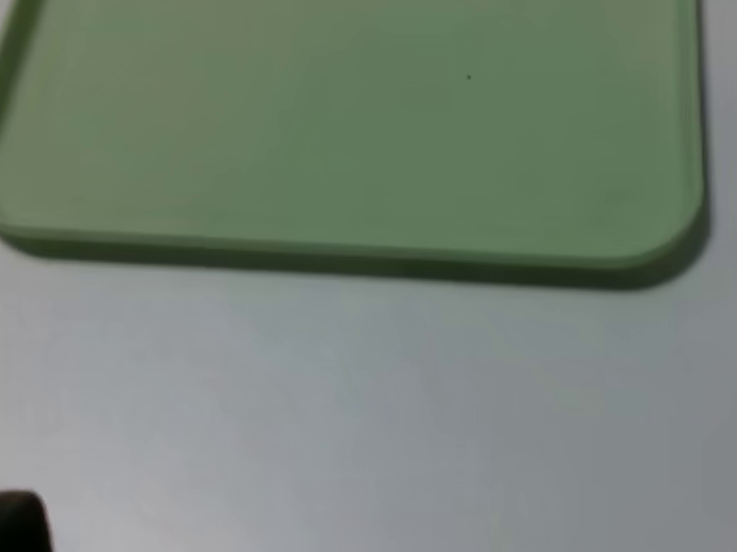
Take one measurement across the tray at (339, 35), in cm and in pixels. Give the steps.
Actual size ≈ 26.0 cm
Edge pixels: (0, 43), (699, 43)
Size in pixels = 699 − 0 = 699 px
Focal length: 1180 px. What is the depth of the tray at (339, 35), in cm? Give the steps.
Distance from the camera = focal length × actual size / size in pixels = 1180 × 26.0 / 699 = 43.9 cm
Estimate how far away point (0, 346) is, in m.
0.384
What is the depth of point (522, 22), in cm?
45.3
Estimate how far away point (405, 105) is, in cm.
43.3
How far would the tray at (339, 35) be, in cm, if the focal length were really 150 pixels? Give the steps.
Distance from the camera = focal length × actual size / size in pixels = 150 × 26.0 / 699 = 5.6 cm
